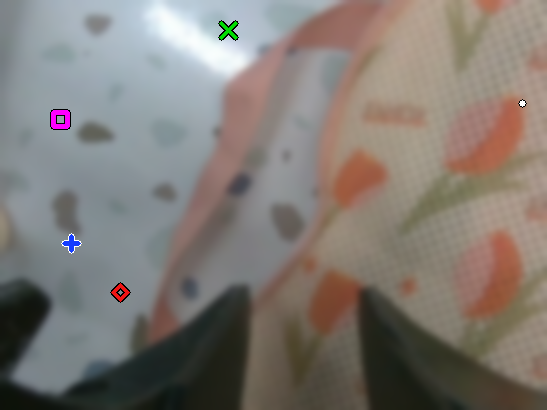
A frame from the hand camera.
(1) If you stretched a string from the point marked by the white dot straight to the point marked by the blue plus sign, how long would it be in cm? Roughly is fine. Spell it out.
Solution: eighteen centimetres
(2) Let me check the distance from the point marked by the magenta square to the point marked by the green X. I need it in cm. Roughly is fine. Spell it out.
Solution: eight centimetres
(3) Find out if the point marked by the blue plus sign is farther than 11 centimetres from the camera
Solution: yep
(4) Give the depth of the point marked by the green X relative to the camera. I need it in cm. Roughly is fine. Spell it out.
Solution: twenty centimetres
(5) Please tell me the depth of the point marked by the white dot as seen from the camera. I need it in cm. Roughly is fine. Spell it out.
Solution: fifteen centimetres
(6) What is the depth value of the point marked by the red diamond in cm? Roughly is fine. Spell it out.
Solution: twenty-one centimetres
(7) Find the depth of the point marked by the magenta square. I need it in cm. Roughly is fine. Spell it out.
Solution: twenty-one centimetres
